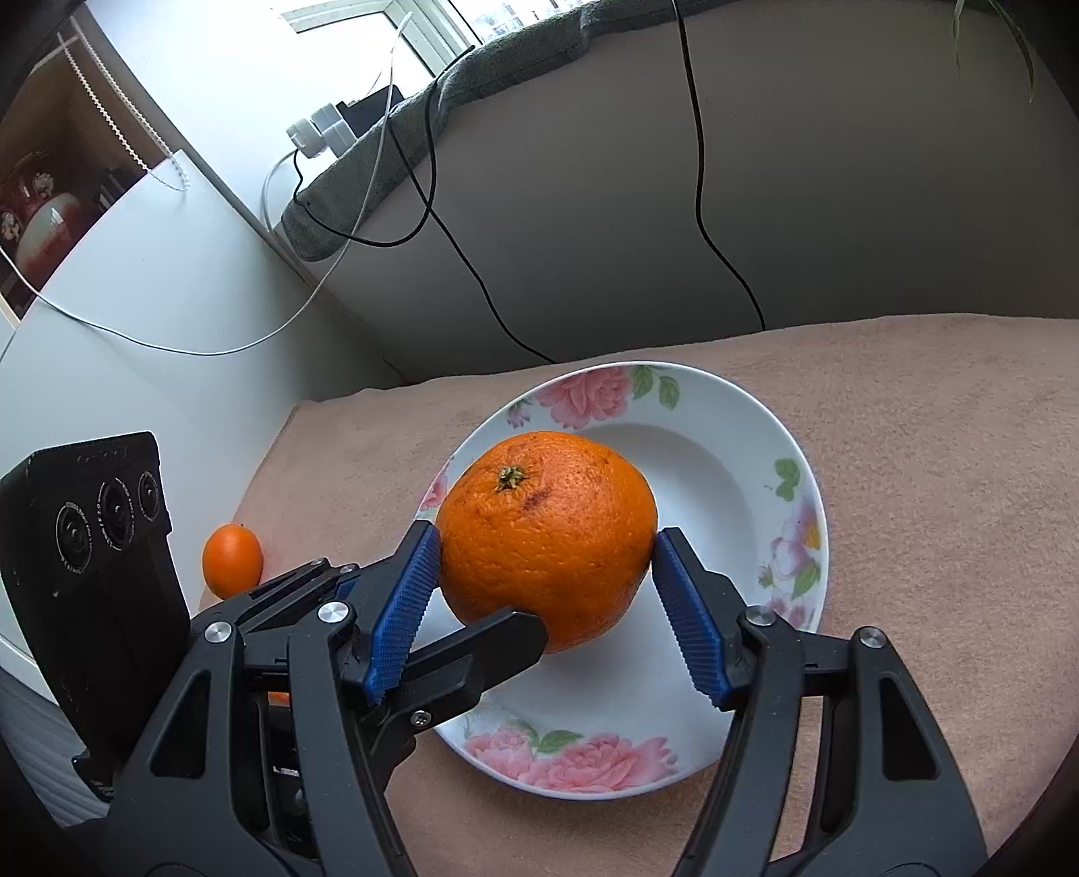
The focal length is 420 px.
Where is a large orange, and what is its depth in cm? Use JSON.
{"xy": [548, 525], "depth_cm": 10.5}
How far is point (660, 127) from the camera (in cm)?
22.5
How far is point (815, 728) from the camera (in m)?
0.089
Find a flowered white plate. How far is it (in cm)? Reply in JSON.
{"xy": [608, 717], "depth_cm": 11.8}
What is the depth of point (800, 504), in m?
0.115
